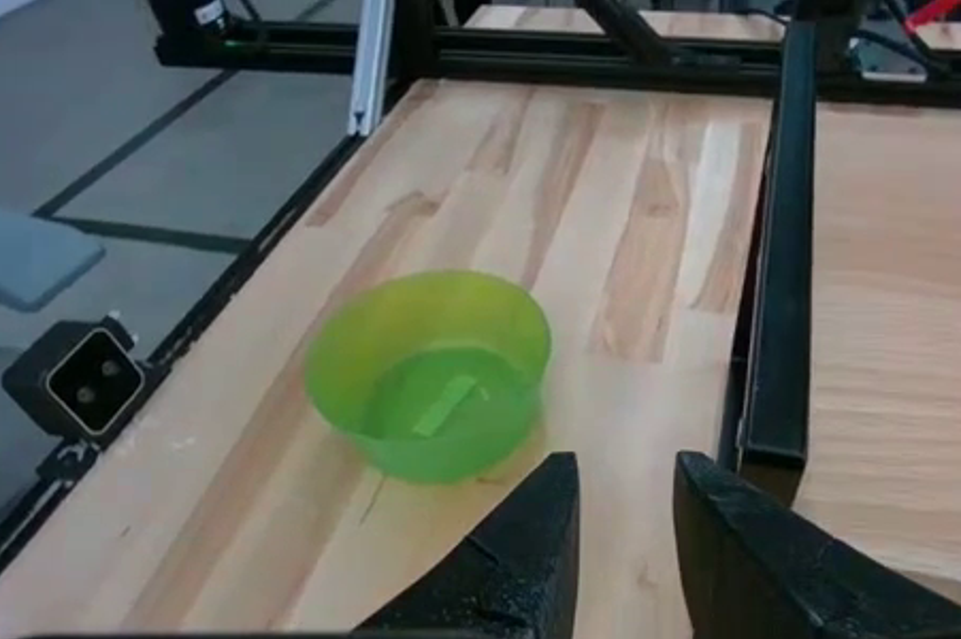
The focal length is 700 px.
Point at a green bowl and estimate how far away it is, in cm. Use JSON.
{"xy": [429, 356], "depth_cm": 39.5}
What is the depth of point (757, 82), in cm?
59.6
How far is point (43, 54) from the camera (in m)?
3.138
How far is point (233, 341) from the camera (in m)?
0.416
